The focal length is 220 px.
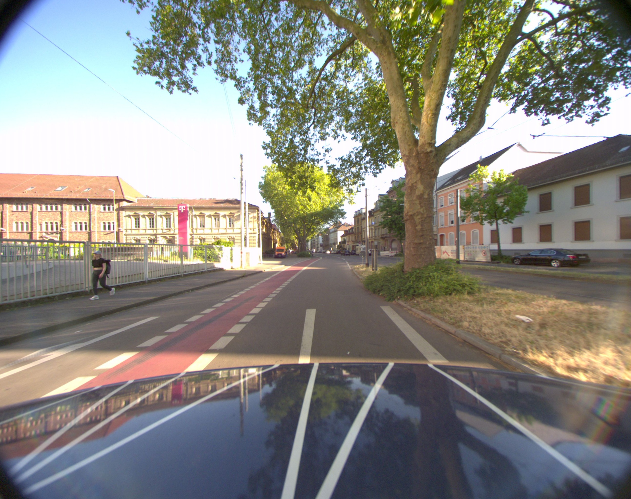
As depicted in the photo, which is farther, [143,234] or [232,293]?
[143,234]

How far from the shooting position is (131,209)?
1624 inches

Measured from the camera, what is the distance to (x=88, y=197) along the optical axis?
131 ft

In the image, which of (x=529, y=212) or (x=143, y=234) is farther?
(x=143, y=234)

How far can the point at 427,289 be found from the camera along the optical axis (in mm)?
6169

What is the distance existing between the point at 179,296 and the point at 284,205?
39064mm

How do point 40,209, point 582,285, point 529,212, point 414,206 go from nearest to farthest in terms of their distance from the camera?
point 414,206
point 582,285
point 529,212
point 40,209

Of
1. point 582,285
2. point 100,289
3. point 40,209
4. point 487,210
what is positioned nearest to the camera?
point 100,289

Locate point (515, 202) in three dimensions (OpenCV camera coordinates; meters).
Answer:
(18.38, -4.61, 20.47)

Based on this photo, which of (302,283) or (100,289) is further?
(302,283)

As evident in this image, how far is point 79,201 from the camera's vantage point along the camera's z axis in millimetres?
40197

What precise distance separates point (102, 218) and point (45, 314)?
155 feet

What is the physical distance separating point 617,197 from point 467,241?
15585mm

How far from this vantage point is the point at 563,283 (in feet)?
32.3

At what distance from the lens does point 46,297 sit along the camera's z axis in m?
7.05

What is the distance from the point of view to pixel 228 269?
18753 millimetres

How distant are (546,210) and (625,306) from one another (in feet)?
76.4

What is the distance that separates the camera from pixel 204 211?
140 ft

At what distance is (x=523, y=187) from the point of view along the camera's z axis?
69.8 ft

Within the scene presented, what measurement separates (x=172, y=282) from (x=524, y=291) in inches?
631

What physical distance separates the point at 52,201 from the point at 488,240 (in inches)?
2807

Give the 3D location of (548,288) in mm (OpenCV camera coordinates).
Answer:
(9326, 1471, 8918)

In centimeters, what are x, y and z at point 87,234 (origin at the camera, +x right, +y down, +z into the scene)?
(-4188, -328, 4038)
